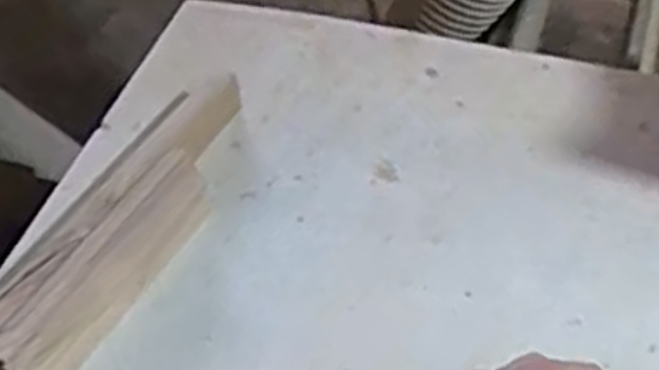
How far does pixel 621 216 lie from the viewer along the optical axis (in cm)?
77.4

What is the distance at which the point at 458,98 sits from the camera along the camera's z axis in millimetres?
852

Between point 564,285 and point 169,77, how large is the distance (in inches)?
14.02

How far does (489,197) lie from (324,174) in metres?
0.127

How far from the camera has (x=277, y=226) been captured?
0.765 meters

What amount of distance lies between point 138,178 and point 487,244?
25.6 cm

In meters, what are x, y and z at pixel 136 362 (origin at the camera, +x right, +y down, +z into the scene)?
(-0.126, 0.116, 0.685)

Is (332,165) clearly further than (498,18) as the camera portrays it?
No

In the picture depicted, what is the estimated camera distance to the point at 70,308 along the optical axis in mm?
670

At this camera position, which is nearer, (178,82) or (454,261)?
(454,261)

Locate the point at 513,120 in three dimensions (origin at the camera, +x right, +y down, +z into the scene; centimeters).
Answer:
(14.8, -5.2, 84.0)

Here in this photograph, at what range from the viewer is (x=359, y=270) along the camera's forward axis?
2.423ft

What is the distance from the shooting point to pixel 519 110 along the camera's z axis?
2.786 ft

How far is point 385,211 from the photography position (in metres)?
0.781

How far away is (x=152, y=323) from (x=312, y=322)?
108 mm

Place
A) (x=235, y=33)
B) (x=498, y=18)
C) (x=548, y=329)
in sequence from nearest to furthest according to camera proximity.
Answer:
1. (x=548, y=329)
2. (x=235, y=33)
3. (x=498, y=18)

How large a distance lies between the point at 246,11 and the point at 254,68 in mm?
76

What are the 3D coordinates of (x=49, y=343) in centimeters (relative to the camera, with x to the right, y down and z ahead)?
(-17.3, 9.8, 64.9)

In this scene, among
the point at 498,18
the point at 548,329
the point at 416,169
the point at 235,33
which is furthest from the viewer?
the point at 498,18

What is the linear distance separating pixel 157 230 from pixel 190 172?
0.174 feet

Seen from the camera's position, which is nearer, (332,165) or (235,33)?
(332,165)

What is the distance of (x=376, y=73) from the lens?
34.37 inches

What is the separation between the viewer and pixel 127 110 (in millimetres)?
843
